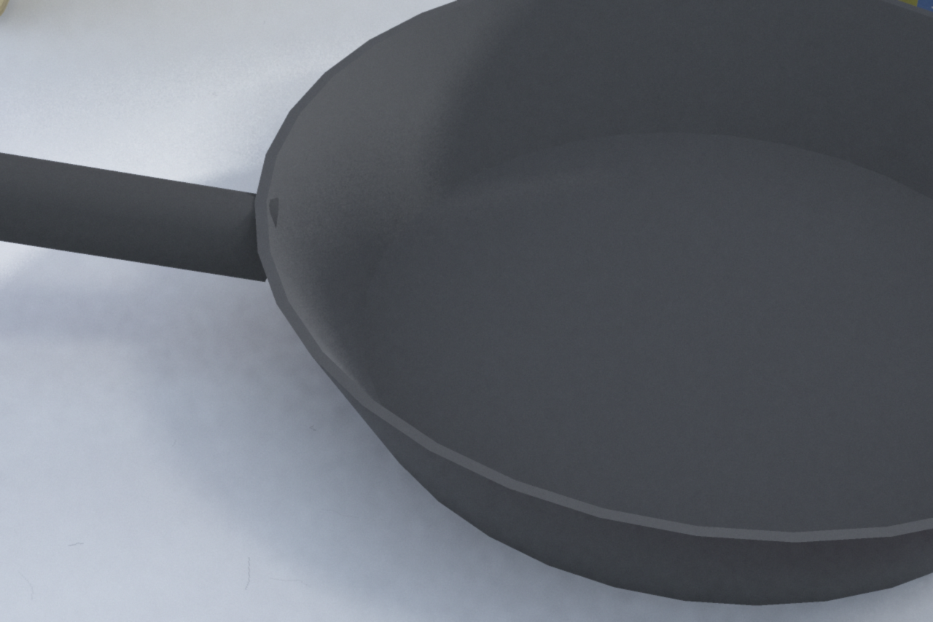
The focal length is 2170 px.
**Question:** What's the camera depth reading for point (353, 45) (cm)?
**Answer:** About 68.9 centimetres

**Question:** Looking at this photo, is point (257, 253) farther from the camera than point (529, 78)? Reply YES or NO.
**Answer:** NO

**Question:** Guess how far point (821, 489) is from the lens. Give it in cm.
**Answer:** About 53.1 centimetres

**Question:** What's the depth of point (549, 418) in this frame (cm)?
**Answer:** About 54.8 centimetres

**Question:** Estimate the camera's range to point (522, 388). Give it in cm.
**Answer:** About 55.7 centimetres

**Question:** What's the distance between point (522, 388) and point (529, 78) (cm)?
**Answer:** About 11.9 centimetres

